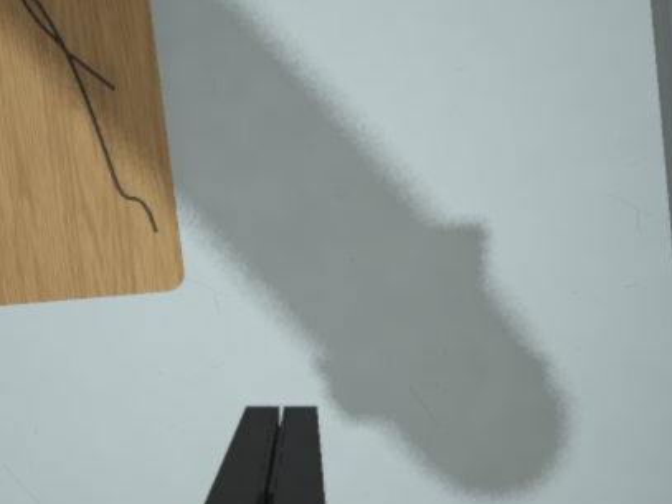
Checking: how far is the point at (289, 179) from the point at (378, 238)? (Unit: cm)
Best guess: 9 centimeters.

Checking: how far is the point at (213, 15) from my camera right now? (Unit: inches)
Roughly 14 inches from the viewpoint.

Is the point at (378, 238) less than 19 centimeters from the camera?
no

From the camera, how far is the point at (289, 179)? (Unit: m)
Roughly 0.37 meters.

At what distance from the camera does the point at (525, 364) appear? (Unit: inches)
Maybe 16 inches.

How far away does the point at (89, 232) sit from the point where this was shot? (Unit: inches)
I'd say 15 inches.

